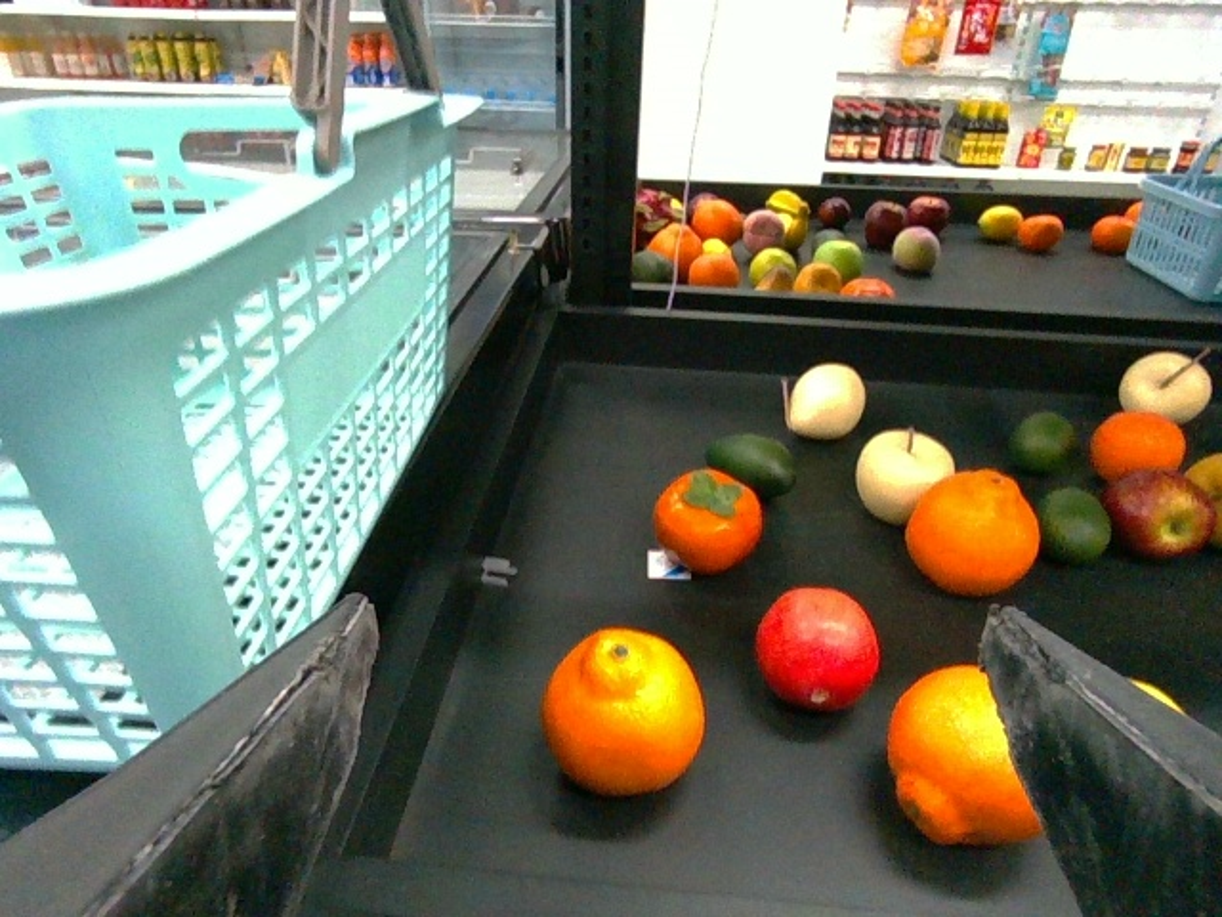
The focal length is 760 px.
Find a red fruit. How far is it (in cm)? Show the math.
Position in the image: (820, 648)
Edges: (755, 649), (881, 649)
Apparent size = 881 − 755 = 126 px
True size ≈ 8.3 cm
Distance = focal length × true size ÷ apparent size = 760 × 8.3 ÷ 126 = 50.1 cm
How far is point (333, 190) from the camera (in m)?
0.28
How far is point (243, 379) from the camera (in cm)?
24.4
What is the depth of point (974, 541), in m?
0.59
